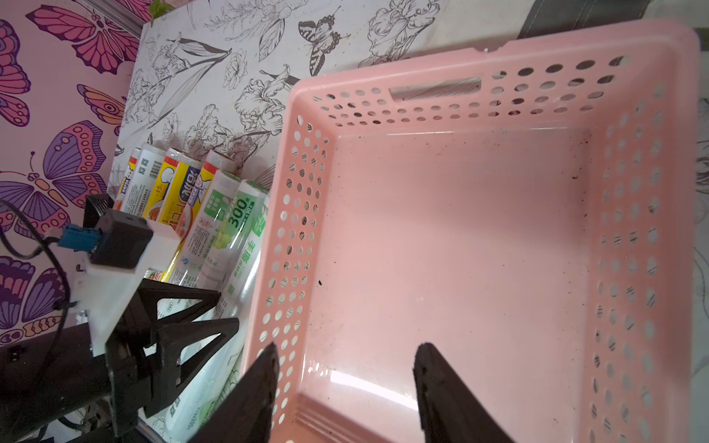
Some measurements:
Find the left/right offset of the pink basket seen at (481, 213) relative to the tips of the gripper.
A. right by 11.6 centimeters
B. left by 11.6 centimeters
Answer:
A
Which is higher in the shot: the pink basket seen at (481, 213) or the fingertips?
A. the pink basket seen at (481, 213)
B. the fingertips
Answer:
A
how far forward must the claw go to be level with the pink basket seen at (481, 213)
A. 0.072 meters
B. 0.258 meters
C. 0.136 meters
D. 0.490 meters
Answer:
C
